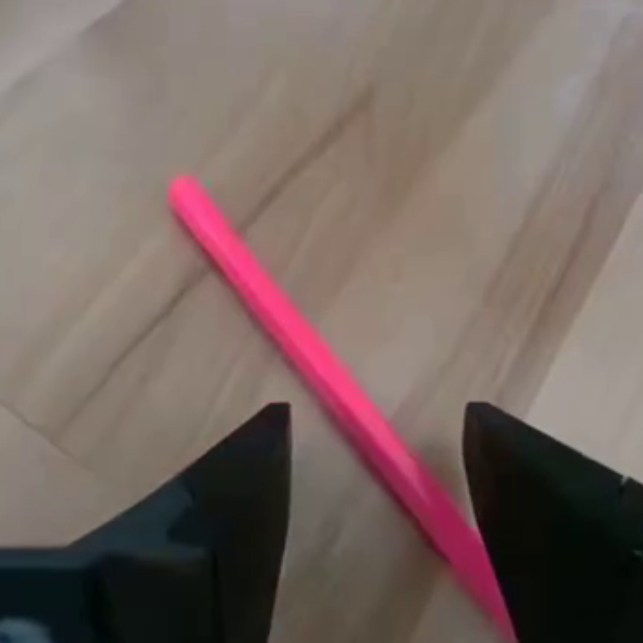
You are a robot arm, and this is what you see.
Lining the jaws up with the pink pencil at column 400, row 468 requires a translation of 0.5 cm to the right and 1.1 cm down.
